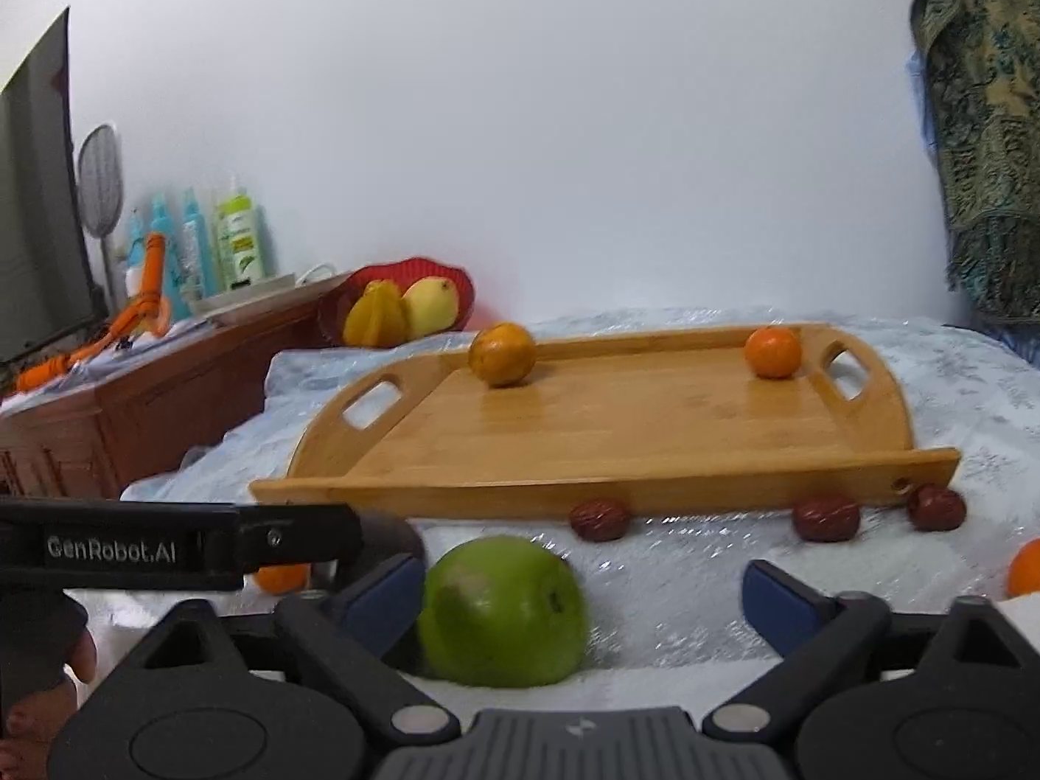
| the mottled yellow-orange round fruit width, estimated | 5 cm |
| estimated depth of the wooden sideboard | 43 cm |
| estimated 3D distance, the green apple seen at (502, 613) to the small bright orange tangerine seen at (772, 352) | 29 cm |
